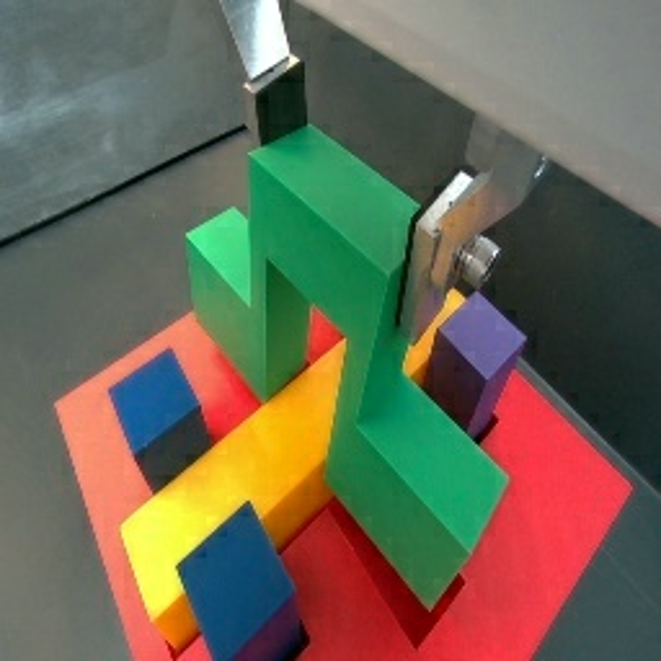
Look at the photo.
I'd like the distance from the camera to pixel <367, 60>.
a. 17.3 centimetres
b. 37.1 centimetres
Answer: b
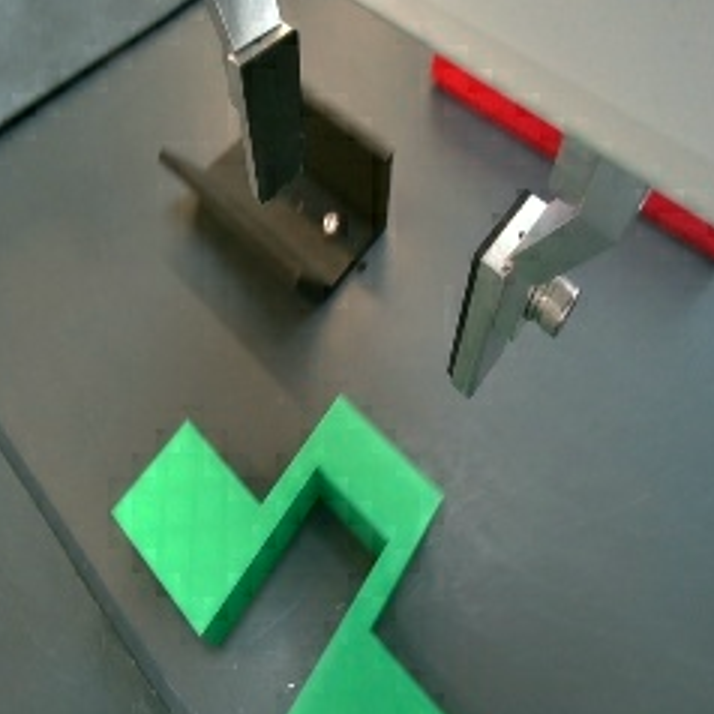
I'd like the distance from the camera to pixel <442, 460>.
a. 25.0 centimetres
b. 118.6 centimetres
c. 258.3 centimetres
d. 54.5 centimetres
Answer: a
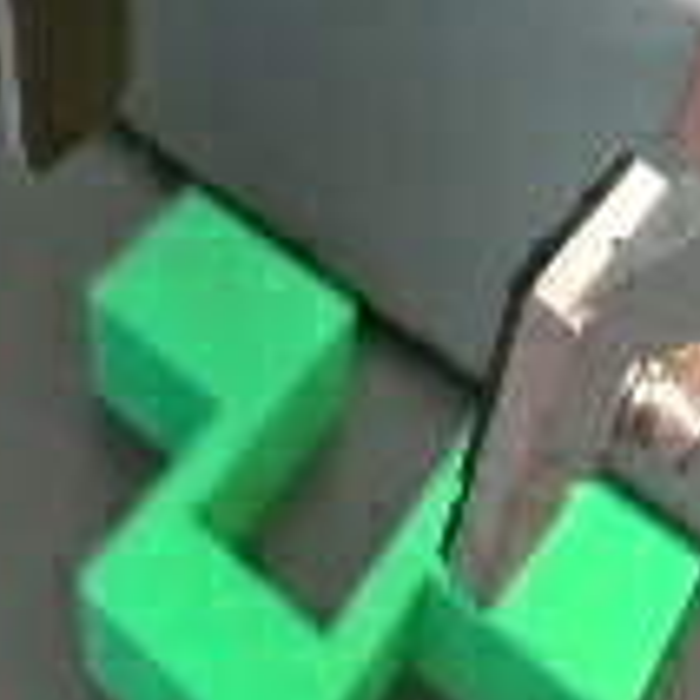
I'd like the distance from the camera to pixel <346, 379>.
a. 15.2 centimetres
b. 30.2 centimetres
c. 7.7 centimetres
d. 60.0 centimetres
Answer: b
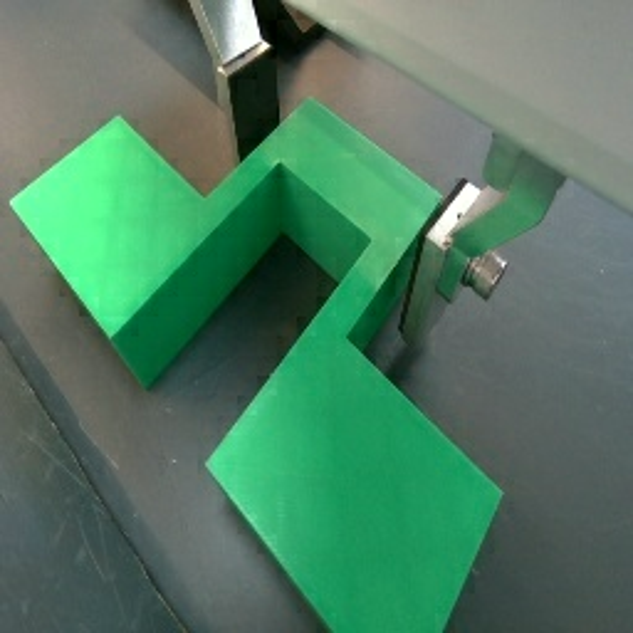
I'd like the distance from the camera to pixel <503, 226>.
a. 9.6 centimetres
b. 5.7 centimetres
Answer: a
